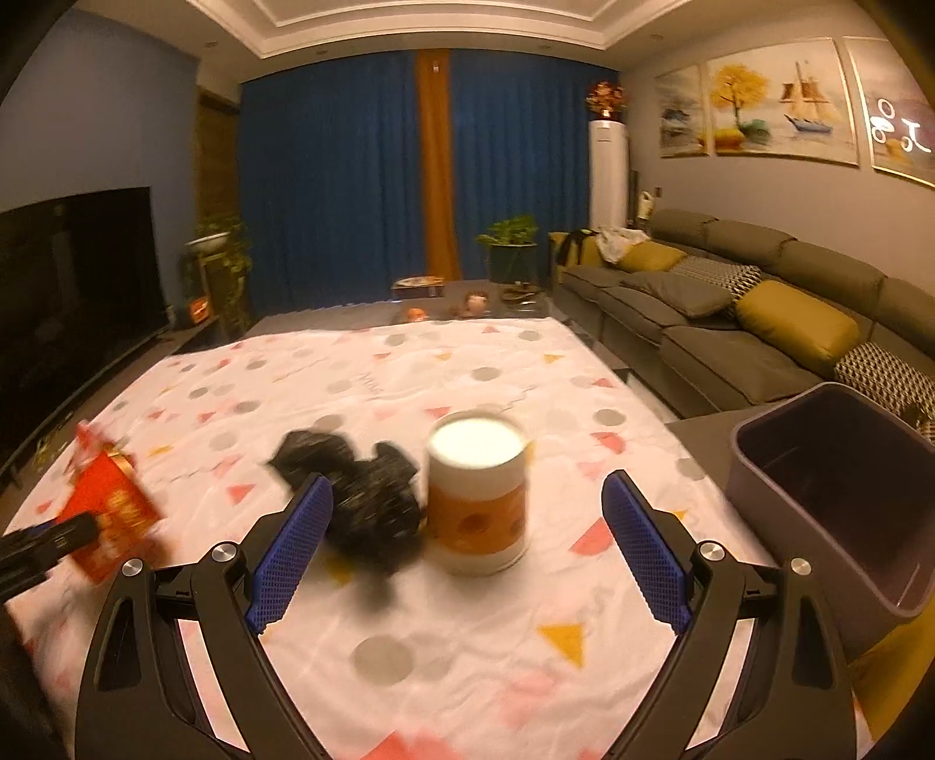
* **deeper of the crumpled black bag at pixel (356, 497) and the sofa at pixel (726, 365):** The sofa
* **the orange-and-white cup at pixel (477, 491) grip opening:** 54 mm
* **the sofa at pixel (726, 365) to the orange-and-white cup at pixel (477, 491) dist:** 1291 mm
